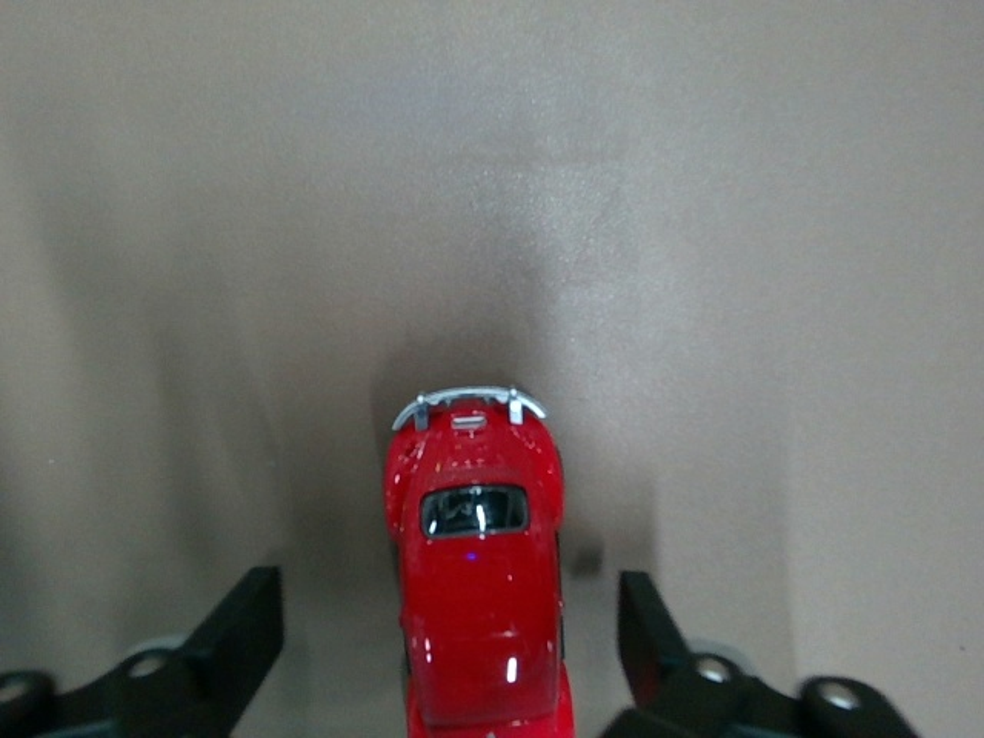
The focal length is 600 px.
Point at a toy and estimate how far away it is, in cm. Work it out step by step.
Pixel: (472, 495)
Edges: (399, 567), (558, 560)
Size in pixels = √((558 − 399)² + (567 − 560)²) = 159 px
Real size ≈ 3.5 cm
Depth = focal length × real size / size in pixels = 600 × 3.5 / 159 = 13.2 cm
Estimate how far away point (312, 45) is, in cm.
15.1
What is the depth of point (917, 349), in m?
0.173
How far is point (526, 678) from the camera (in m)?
0.125
